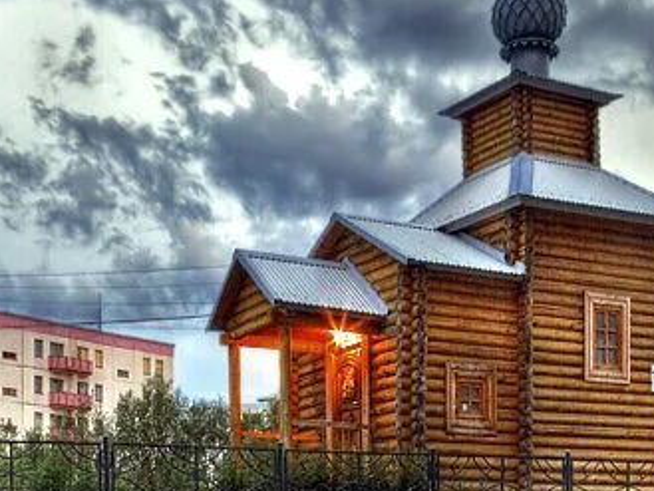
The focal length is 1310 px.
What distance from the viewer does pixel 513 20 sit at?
31750 mm

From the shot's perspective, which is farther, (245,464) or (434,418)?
(434,418)

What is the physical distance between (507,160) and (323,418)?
714cm

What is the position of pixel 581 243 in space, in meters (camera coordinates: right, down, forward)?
(5.28, -0.05, 27.90)

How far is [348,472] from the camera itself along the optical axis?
16761 millimetres

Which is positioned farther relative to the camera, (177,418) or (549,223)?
(177,418)

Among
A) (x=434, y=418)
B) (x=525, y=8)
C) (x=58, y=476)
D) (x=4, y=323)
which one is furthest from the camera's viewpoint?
(x=4, y=323)

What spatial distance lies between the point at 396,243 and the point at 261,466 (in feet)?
34.2

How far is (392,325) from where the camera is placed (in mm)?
25716

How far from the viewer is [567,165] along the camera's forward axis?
29.8 meters

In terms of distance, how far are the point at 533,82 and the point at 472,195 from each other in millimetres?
2926

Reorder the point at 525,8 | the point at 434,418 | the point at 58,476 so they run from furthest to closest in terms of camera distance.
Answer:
the point at 525,8 > the point at 434,418 > the point at 58,476

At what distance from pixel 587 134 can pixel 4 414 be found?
54.2 meters

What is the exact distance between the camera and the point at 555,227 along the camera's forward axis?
90.2ft

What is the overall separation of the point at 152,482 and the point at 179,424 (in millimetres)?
19316

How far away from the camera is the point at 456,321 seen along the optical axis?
85.4 feet

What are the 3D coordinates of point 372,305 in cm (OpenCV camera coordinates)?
(87, 116, 2573)

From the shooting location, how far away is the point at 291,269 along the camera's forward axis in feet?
84.9

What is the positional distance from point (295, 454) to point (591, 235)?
1308 cm

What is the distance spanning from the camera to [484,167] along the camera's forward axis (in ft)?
101

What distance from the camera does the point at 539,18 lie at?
31568 mm

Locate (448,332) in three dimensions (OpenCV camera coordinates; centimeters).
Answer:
(234, 170, 2587)

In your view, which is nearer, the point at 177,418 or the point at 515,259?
the point at 515,259
